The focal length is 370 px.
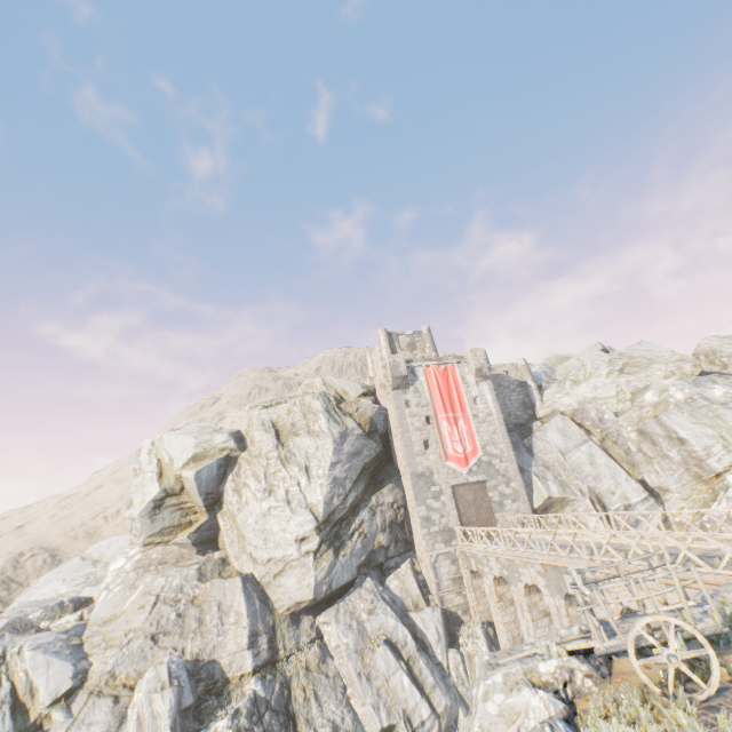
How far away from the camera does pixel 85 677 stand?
1806cm

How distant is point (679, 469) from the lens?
26.2m

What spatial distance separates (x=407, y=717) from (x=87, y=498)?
191ft

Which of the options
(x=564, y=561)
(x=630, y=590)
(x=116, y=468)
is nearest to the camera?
(x=630, y=590)

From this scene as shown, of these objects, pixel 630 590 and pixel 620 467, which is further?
pixel 620 467

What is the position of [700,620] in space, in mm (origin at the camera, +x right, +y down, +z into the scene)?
(5824, 4430, 6371)

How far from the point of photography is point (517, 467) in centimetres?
2895

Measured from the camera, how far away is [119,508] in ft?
161

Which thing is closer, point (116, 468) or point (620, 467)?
point (620, 467)

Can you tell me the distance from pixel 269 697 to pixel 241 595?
5279 millimetres

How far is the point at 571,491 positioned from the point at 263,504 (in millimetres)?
23160

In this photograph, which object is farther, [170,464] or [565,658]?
[170,464]

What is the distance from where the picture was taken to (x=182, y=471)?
26.5 meters

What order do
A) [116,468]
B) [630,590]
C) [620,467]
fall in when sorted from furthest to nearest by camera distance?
[116,468]
[620,467]
[630,590]

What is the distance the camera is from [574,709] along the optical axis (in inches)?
242

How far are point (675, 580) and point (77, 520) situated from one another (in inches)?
2419

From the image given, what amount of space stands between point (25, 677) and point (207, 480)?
12.0 metres

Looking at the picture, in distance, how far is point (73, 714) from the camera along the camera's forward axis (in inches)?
655

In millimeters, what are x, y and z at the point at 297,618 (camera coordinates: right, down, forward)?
(-4120, 15267, 22156)

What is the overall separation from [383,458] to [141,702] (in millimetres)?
18936

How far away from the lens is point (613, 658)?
7.45m

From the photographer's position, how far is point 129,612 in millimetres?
21125

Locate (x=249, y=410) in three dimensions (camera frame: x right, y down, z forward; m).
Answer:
(-9.86, 3.74, 31.08)
